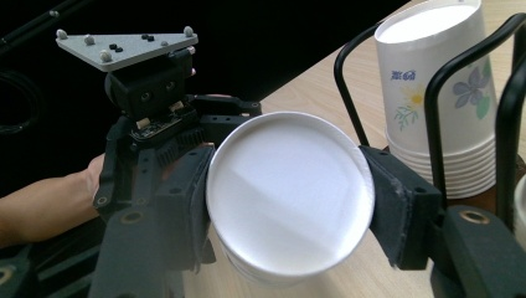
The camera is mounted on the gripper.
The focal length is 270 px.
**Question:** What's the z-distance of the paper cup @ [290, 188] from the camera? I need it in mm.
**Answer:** ~84 millimetres.

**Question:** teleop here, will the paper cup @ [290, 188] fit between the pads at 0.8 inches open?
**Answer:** No.

